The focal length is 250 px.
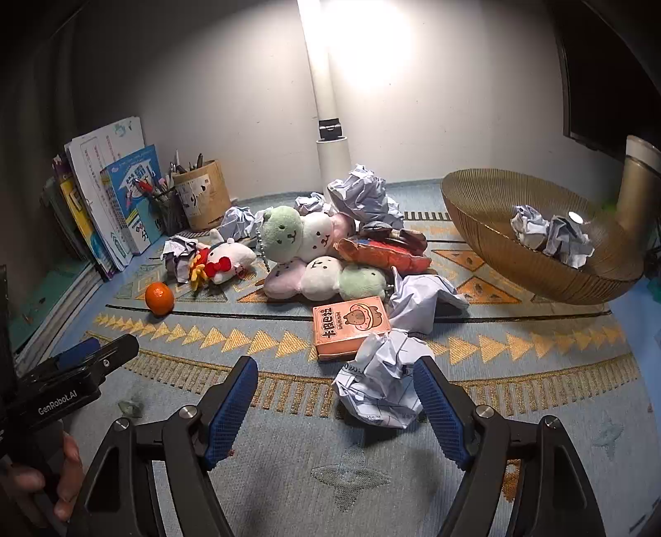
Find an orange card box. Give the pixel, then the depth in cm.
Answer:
(351, 326), 18.4 cm

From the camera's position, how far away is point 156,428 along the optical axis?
0.061 m

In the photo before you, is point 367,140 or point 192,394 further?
point 367,140

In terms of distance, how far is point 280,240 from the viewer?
21.1cm

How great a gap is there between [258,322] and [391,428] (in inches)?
5.86

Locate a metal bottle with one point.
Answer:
[643, 186]

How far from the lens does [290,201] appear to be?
453 mm

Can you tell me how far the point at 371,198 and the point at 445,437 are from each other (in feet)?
0.689

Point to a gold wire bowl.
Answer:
(475, 223)

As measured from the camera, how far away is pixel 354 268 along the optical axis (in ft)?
0.718

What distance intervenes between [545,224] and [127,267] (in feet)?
2.297

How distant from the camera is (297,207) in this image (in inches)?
10.85

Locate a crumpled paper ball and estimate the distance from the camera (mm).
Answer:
(382, 378), 137 mm

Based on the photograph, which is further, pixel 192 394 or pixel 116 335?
pixel 116 335

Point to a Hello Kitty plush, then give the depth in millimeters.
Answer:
(227, 258), 262 millimeters

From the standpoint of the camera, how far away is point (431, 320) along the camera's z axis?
0.182m

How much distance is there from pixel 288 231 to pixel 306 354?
103mm

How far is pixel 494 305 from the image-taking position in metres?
0.200

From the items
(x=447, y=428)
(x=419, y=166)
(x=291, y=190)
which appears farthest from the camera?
(x=291, y=190)

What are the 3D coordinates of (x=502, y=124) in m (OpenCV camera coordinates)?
(0.286, -0.284, 0.289)

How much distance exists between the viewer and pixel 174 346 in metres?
0.216

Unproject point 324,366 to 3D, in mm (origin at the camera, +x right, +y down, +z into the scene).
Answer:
(-7, 55, 184)
